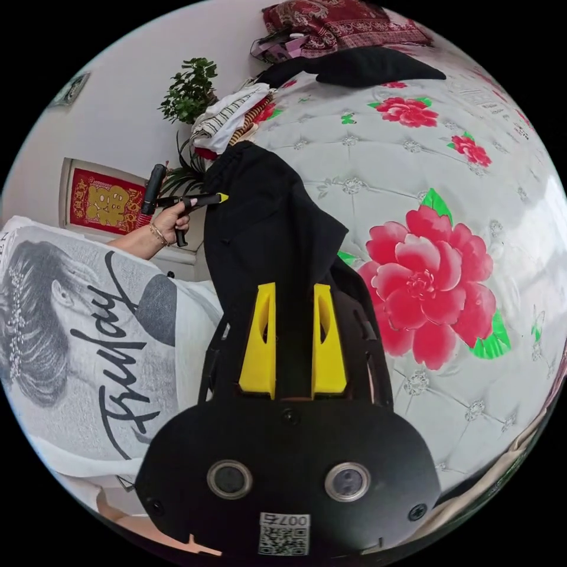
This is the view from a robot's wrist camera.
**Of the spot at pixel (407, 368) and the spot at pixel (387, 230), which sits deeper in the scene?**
The spot at pixel (387, 230).

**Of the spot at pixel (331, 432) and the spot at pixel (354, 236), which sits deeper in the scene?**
The spot at pixel (354, 236).

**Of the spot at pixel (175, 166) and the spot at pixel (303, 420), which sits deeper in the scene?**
The spot at pixel (175, 166).

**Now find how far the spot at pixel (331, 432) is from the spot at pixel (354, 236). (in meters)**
0.230 meters.

